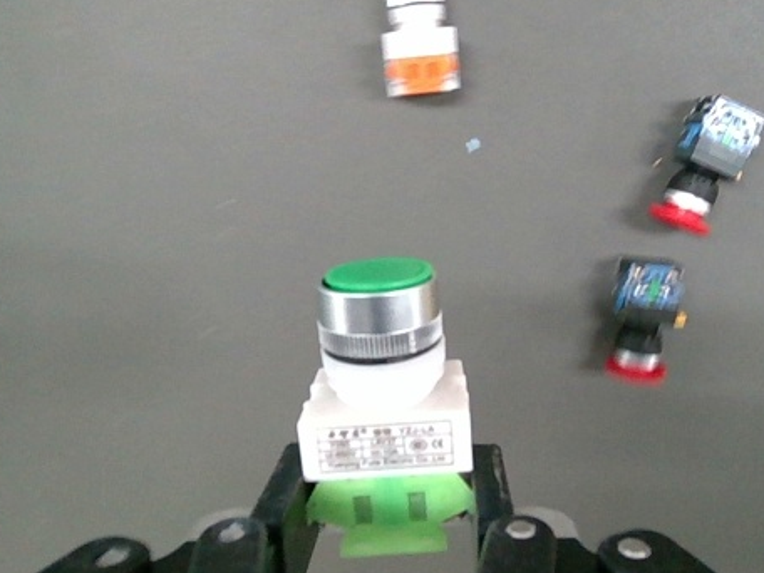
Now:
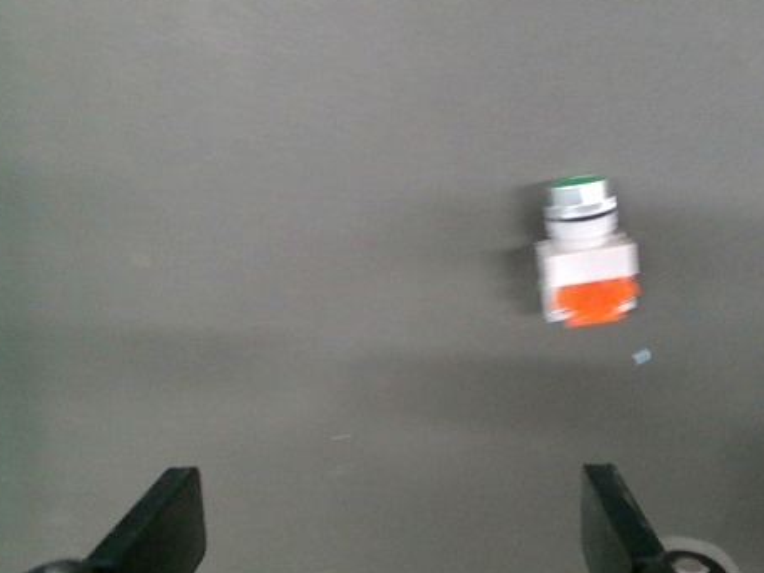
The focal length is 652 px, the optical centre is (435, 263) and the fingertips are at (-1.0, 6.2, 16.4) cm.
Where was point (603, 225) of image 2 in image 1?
[433, 12]
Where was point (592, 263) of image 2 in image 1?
[421, 40]
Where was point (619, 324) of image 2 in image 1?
[453, 113]
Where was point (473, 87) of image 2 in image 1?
out of view
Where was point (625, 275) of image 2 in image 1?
[448, 53]
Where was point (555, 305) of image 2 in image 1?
[392, 76]
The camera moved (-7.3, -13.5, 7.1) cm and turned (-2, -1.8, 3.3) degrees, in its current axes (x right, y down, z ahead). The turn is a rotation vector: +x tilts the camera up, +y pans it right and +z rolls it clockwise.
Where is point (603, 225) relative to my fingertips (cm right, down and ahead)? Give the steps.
Match in image 1: (433, 12)
Lens distortion: small
Without the rotation = (433, 12) rotated by (2, 1.8, -3.3) degrees = (438, -15)
Disparity in y = -15 − 225 = -240 px
Pixels from centre = -15 − 263 = -278 px
Depth = (focal length × move down − pixels from centre × move ahead) ÷ disparity = (652 × (-13.5) − (-278) × 7.1) ÷ (-240) = (-8802 − (-1973.8)) ÷ (-240) = -6828.2 ÷ (-240) = 28.5 cm
Right of the camera = (x − centre x) × depth ÷ focal length = (603 − 435) × 28.5 ÷ 652 = 7.3 cm
Down from the camera = (y − centre y) × depth ÷ focal length = (225 − 263) × 28.5 ÷ 652 = -1.7 cm
Offset = (right, down, depth) − fingertips = (7.3, -1.7, 28.5) − (-1.0, 6.2, 16.4) = (8.3, -7.9, 12.1) cm
Between the fingers? no
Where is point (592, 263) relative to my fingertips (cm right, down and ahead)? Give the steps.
Match in image 1: (421, 40)
Lens distortion: small
Without the rotation = (421, 40) rotated by (2, 1.8, -3.3) degrees = (428, 15)
Disparity in y = 15 − 263 = -248 px
Pixels from centre = 15 − 263 = -248 px
Depth = (focal length × move down − pixels from centre × move ahead) ÷ disparity = (652 × (-13.5) − (-248) × 7.1) ÷ (-248) = (-8802 − (-1760.8)) ÷ (-248) = -7041.2 ÷ (-248) = 28.4 cm
Right of the camera = (x − centre x) × depth ÷ focal length = (592 − 435) × 28.4 ÷ 652 = 6.8 cm
Down from the camera = (y − centre y) × depth ÷ focal length = (263 − 263) × 28.4 ÷ 652 = 0.0 cm
Offset = (right, down, depth) − fingertips = (6.8, 0.0, 28.4) − (-1.0, 6.2, 16.4) = (7.8, -6.2, 12.0) cm
Between the fingers? no
